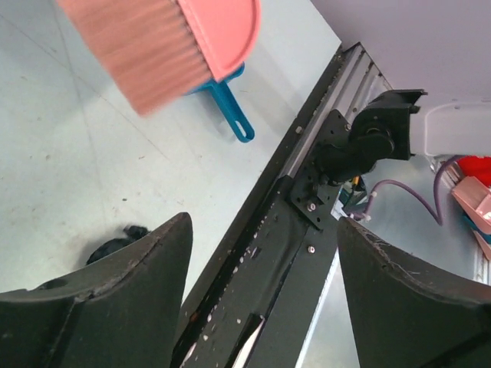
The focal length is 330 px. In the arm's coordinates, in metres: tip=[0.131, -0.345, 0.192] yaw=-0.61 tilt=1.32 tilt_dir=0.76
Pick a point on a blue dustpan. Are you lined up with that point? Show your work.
Blue dustpan: pixel (220, 91)
Where the gripper would land if it went straight down: (134, 266)
Error right in the picture ≈ 0.060 m
Error up in the picture ≈ 0.197 m
Picture right, in the arm's axes = (cos(yaw), sin(yaw)) = (cos(-0.61), sin(-0.61)) = (0.820, -0.573)
Picture up, in the arm's axes = (-sin(yaw), cos(yaw)) = (0.573, 0.820)
Move = error right × picture right + error up × picture up = 0.060 × (0.820, -0.573) + 0.197 × (0.573, 0.820) = (0.162, 0.127) m
Target = tip + move = (0.131, -0.345) + (0.162, 0.127) = (0.293, -0.218) m
Length of the move = √(0.162² + 0.127²) = 0.206 m
Lined up (within 0.02 m)? 0.206 ≥ 0.02, so no
